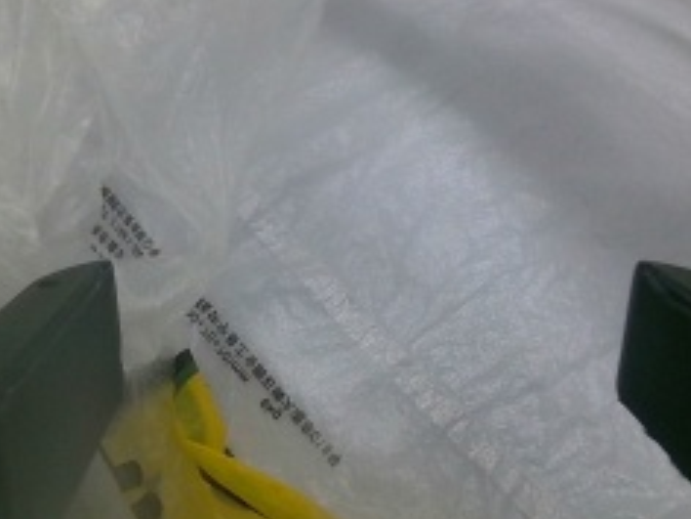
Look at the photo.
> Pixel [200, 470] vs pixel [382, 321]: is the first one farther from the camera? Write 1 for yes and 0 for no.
0
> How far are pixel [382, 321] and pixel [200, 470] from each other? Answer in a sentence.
Pixel [382, 321] and pixel [200, 470] sit about 65 mm from each other.
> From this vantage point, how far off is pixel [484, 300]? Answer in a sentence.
The scene depth at pixel [484, 300] is 175 mm.
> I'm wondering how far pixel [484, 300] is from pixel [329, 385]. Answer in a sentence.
Pixel [329, 385] and pixel [484, 300] sit about 48 mm from each other.
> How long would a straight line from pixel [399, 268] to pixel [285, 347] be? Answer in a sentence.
A straight line from pixel [399, 268] to pixel [285, 347] would be 39 mm long.
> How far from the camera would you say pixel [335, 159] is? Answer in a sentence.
Measured from the camera, pixel [335, 159] is 192 mm away.
